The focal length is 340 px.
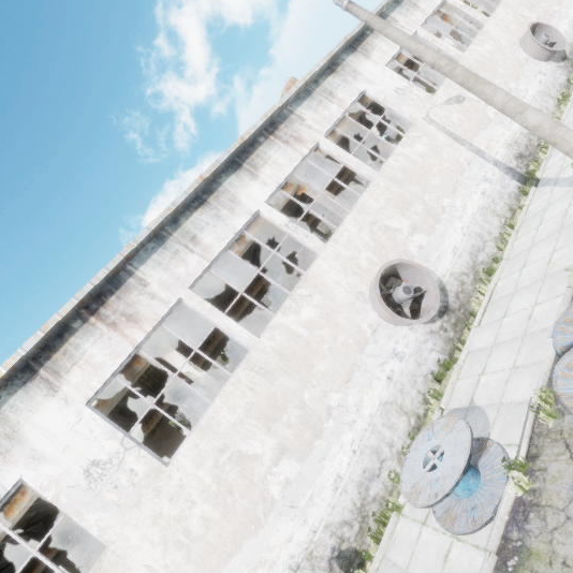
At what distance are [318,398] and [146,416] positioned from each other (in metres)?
19.9

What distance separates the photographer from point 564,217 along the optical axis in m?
10.8

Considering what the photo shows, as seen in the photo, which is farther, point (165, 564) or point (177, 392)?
point (177, 392)

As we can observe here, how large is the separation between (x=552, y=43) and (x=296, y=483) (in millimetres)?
25025

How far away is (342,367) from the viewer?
10.3 m

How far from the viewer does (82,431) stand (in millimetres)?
8167

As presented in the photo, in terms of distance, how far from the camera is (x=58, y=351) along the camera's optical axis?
8767mm

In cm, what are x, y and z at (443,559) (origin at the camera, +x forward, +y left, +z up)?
(641, -298, -520)

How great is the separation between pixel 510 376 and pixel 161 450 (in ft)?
77.1

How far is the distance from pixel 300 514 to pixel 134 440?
4648mm

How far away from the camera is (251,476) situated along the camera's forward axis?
8573 millimetres

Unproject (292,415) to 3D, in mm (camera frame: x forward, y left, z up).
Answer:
(9395, -145, -3615)

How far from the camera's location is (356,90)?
1527cm

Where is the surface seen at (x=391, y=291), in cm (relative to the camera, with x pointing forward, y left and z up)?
(1151, -343, -19)

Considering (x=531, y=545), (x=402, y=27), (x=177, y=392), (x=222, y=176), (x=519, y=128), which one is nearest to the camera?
(x=531, y=545)

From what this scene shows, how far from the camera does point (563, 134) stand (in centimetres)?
919

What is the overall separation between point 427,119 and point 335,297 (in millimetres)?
9802

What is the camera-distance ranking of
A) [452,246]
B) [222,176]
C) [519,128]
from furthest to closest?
[519,128], [452,246], [222,176]

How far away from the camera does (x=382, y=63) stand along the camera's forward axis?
16.4 m

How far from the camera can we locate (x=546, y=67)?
19.0m

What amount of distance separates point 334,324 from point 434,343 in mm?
3369

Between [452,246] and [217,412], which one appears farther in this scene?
[452,246]
